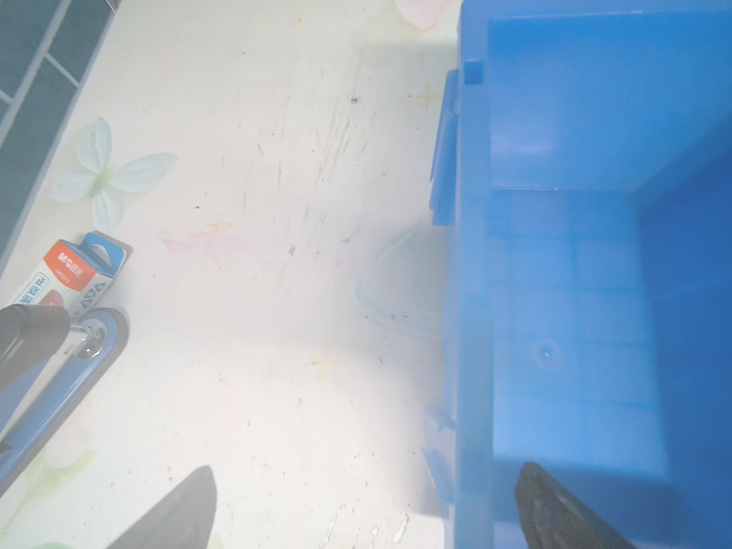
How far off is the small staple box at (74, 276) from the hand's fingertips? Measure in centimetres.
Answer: 26.5
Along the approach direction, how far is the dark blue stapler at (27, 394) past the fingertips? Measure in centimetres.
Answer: 8.7
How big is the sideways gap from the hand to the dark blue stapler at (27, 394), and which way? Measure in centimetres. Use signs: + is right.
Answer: -21.9
